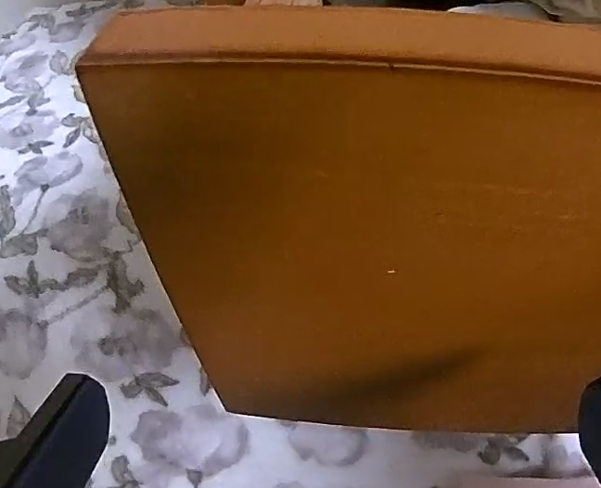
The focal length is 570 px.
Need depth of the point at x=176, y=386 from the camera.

34.3cm

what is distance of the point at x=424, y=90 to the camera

8.5cm

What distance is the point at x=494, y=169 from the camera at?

9.5cm

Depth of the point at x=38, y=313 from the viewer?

38.4cm

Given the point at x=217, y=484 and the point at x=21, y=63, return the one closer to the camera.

the point at x=217, y=484

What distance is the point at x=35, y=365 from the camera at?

35.8cm

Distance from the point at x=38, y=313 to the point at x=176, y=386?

12.7cm

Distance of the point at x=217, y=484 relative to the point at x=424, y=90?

27.9cm

